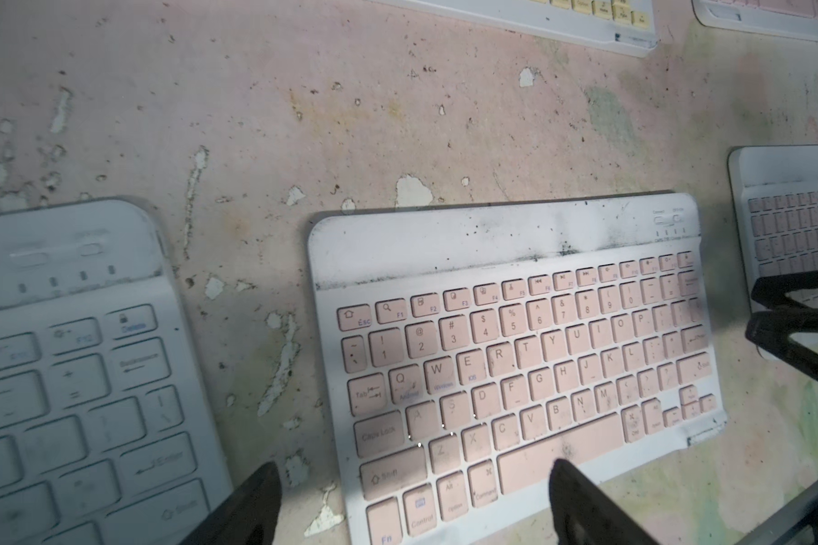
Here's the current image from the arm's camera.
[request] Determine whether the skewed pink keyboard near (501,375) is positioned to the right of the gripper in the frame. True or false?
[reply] true
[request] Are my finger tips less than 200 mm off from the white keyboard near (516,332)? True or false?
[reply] true
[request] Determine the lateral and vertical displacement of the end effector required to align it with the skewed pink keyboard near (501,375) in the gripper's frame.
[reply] 43 mm right, 22 mm down
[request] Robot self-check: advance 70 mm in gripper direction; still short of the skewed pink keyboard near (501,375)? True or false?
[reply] false
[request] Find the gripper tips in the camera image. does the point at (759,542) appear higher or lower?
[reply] lower
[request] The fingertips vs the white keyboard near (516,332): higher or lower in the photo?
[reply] lower
